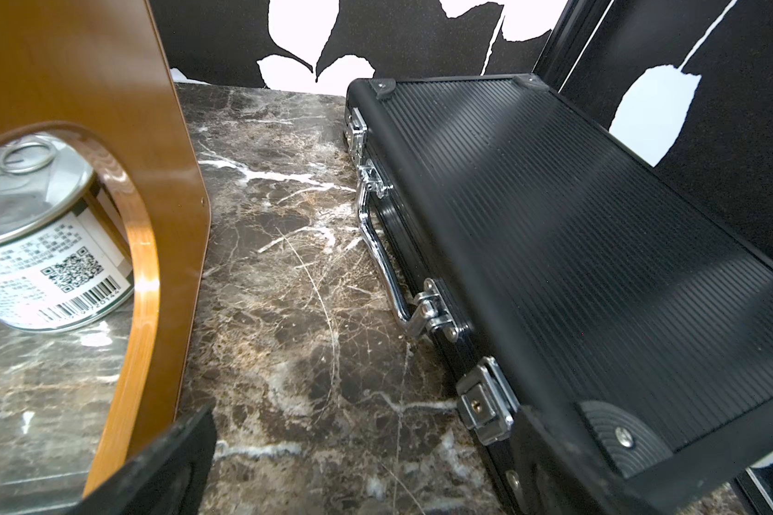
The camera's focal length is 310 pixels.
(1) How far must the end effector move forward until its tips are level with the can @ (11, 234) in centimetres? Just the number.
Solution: 4.1
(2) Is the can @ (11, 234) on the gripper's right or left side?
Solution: left
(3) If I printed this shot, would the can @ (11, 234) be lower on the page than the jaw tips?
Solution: no
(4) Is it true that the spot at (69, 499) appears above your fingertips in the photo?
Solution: no
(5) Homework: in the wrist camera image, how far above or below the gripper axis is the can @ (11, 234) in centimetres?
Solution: up: 4.0
